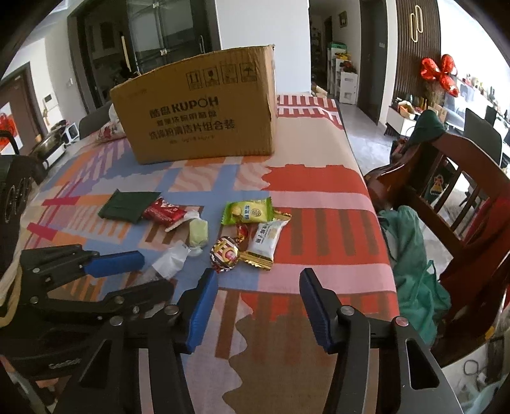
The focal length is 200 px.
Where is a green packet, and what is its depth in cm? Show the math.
Position in the image: (252, 210)
Endpoints: (222, 215), (272, 209)
Apparent span = sqrt((272 - 222)**2 + (215 - 209)**2) = 50 px
True span ~ 4.6 cm
Distance from the camera = focal length * true span / apparent span = 200 * 4.6 / 50 = 18.4 cm
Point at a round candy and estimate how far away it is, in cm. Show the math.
Position in the image: (223, 255)
Endpoints: (213, 245), (235, 264)
Apparent span = sqrt((235 - 213)**2 + (264 - 245)**2) = 29 px
True span ~ 2.2 cm
Distance from the camera = focal length * true span / apparent span = 200 * 2.2 / 29 = 15.2 cm
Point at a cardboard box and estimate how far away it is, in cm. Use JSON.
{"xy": [211, 104], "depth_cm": 20.0}
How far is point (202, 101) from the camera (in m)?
0.197
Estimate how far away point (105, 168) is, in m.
0.314
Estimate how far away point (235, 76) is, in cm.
17.2
